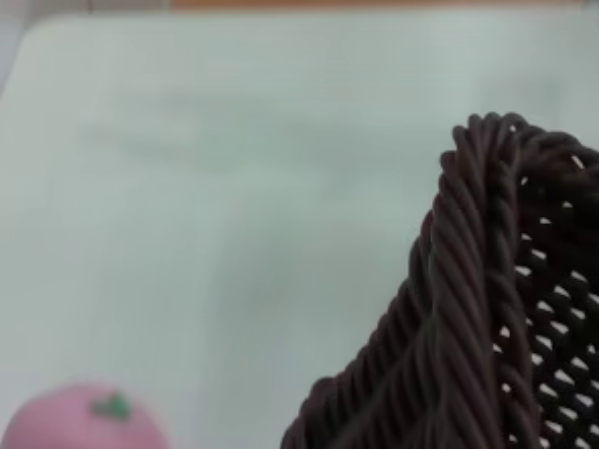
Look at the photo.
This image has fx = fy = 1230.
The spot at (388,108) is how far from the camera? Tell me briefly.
The camera is 69.5 cm from the spot at (388,108).
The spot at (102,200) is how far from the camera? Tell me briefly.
The camera is 63.1 cm from the spot at (102,200).
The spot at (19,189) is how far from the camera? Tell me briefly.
The camera is 63.8 cm from the spot at (19,189).
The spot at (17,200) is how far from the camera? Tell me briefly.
The camera is 63.2 cm from the spot at (17,200).
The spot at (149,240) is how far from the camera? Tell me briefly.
The camera is 60.4 cm from the spot at (149,240).
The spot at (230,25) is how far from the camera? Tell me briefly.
The camera is 77.6 cm from the spot at (230,25).
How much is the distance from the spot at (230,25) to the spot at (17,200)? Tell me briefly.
I'd say 21.0 cm.
